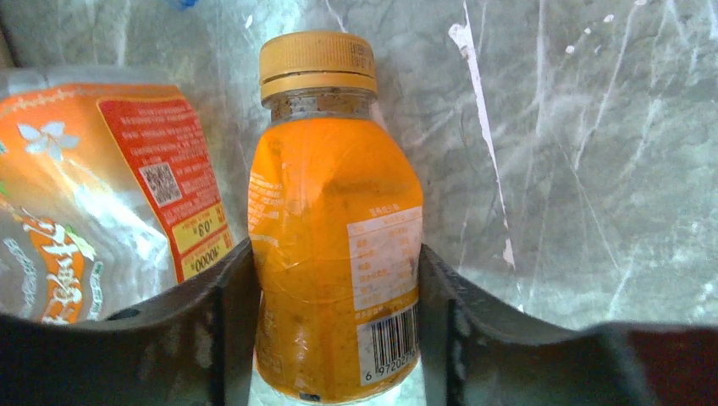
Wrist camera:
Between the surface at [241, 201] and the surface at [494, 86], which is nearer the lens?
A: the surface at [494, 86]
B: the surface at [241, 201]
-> A
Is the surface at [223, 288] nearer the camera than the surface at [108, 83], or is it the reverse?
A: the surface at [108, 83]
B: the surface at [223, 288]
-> B
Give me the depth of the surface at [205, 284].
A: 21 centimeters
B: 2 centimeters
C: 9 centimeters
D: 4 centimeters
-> C
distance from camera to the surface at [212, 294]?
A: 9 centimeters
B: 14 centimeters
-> A
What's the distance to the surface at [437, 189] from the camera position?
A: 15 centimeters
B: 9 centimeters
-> A
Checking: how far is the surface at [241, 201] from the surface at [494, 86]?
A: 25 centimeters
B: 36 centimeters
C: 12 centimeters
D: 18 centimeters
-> C
